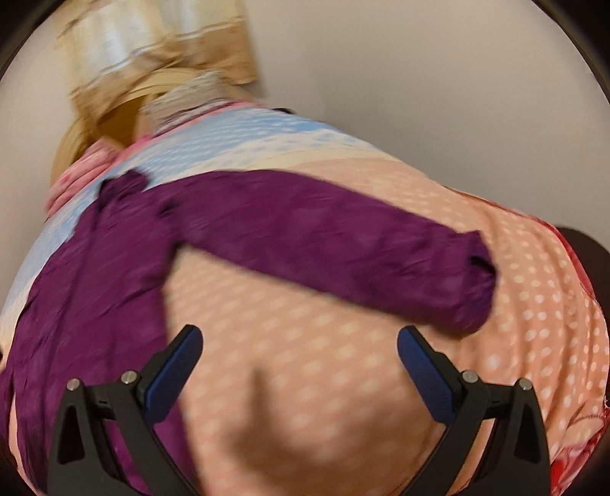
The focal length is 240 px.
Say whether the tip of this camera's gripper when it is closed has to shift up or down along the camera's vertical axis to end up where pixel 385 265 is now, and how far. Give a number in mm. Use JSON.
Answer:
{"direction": "up", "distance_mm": 32}

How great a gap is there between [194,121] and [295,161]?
104.3 cm

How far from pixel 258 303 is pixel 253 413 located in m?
0.085

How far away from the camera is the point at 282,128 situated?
0.565 meters

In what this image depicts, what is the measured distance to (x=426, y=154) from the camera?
3.246ft

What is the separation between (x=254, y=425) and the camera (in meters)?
0.120

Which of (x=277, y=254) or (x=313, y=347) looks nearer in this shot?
(x=313, y=347)

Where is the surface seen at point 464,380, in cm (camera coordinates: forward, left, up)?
(6.1, -6.1, -4.5)

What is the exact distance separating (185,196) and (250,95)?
1.655 meters

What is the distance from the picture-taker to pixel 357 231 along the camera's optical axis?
19.7cm

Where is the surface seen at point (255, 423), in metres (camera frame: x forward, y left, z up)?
(0.121, 0.027, -0.105)

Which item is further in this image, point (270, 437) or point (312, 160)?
point (312, 160)

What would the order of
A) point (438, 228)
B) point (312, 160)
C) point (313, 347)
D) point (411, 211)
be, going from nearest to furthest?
point (313, 347) → point (438, 228) → point (411, 211) → point (312, 160)

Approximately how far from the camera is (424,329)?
0.152 m

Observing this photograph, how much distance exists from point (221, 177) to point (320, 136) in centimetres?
28.8

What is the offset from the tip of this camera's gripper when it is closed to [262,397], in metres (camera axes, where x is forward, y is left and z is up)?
(0.003, 0.024, -0.053)

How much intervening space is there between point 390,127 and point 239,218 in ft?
4.242

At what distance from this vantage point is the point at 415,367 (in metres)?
0.088

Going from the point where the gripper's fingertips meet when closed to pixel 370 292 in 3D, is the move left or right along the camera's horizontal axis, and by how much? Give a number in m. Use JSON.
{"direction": "right", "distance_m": 0.050}

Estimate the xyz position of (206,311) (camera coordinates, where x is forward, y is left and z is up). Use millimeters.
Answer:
(186, 78, -45)

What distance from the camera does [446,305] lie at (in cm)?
12.9

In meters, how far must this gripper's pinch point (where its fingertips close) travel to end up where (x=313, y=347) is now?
0.033

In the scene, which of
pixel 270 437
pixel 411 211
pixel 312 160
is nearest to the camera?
pixel 270 437

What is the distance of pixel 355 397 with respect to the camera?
12.5 cm

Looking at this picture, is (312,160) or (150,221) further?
(312,160)

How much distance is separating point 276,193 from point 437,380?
249mm

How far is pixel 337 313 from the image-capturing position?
16.5cm
